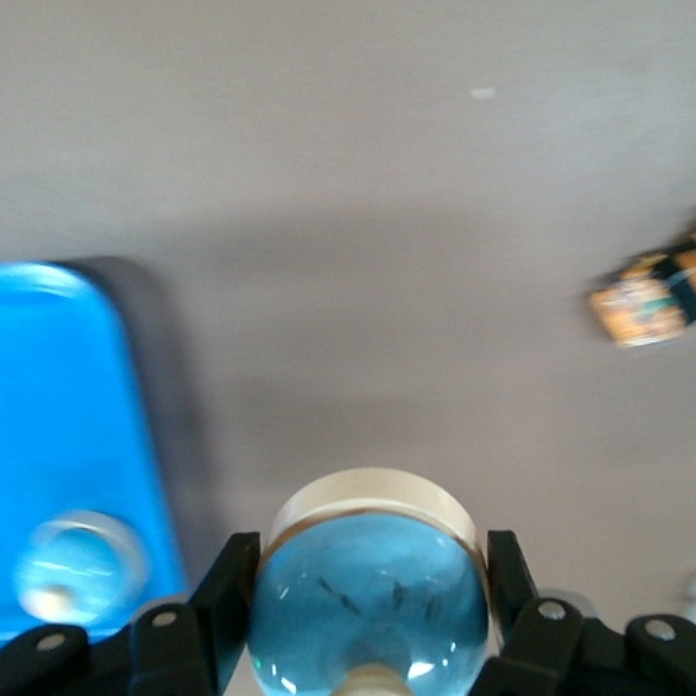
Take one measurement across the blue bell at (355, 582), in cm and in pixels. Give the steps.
Physical size ≈ 5.6 cm
Endpoints: (255, 582), (487, 582)
Size in the image = 487 - 255 = 232 px
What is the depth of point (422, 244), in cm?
27.9
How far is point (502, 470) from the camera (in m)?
0.31
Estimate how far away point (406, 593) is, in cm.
12.2
